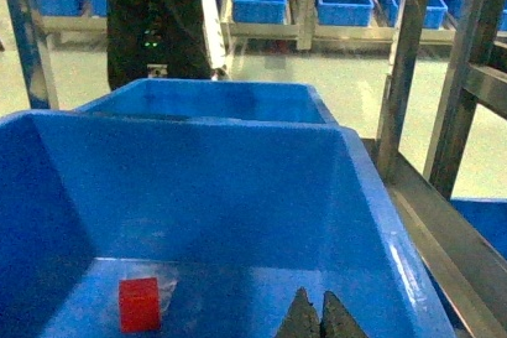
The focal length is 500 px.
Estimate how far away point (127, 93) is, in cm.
83.2
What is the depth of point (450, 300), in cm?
59.2
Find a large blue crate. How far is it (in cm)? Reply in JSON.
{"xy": [252, 102], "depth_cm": 96.1}
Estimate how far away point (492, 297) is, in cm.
55.7
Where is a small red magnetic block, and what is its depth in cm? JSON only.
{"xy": [140, 306], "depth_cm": 45.5}
